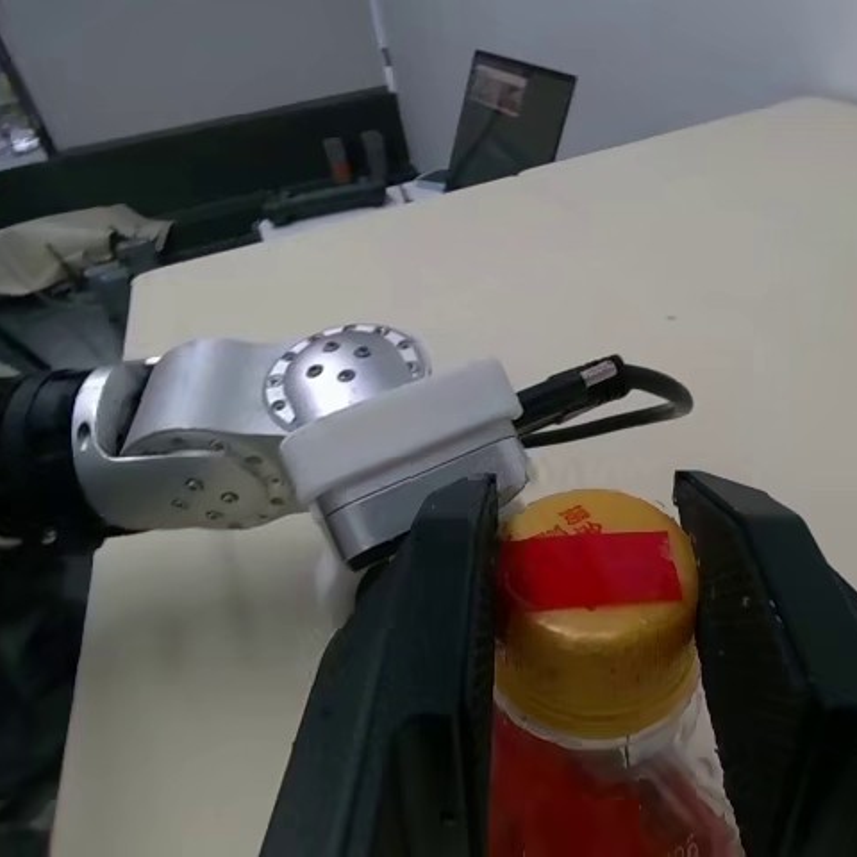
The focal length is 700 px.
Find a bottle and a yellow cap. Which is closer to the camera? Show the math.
Bottle: at (606, 766), depth ≈ 10.4 cm
Yellow cap: at (586, 670), depth ≈ 8.2 cm
Compare the depths: 8.2 < 10.4
Closer: yellow cap
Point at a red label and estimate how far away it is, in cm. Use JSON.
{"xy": [582, 570], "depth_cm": 8.6}
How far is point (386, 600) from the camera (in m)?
0.069
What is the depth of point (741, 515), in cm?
7.8
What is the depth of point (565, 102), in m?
0.825
